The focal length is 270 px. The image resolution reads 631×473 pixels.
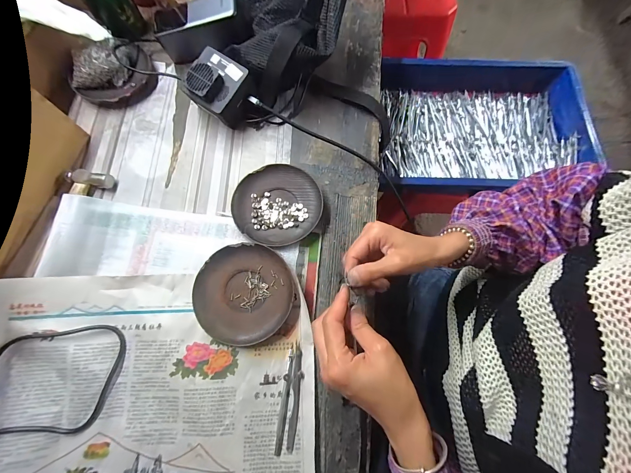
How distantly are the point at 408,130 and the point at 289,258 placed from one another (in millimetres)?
387

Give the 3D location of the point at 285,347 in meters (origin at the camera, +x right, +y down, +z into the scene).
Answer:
(-0.035, 0.132, 0.318)

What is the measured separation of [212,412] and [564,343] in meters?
0.357

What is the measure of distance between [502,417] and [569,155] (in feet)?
1.669

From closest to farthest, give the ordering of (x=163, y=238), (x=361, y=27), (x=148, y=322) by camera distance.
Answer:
(x=148, y=322)
(x=163, y=238)
(x=361, y=27)

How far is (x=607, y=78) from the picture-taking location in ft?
3.879

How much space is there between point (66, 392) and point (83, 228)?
187 millimetres

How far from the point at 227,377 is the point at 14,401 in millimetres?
218

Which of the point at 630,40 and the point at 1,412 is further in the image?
the point at 630,40

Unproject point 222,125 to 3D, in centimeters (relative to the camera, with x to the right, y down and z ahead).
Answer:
(-14.0, -16.6, 40.2)

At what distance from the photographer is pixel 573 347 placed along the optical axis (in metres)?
0.236

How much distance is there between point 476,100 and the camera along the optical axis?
1.881 ft

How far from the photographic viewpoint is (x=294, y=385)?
30.5 centimetres

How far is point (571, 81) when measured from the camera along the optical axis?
1.827 ft

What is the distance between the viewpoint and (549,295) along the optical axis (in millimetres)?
256

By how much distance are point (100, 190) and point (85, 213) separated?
4.5 cm

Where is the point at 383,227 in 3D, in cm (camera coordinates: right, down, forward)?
(7.4, -1.0, 29.2)

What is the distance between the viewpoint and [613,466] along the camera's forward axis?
18.3 cm

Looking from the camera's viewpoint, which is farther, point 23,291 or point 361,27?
point 361,27

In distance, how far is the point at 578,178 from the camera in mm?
293

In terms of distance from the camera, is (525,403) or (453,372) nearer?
(525,403)

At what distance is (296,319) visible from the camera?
1.071ft

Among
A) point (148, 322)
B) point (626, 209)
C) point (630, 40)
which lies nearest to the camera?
point (626, 209)
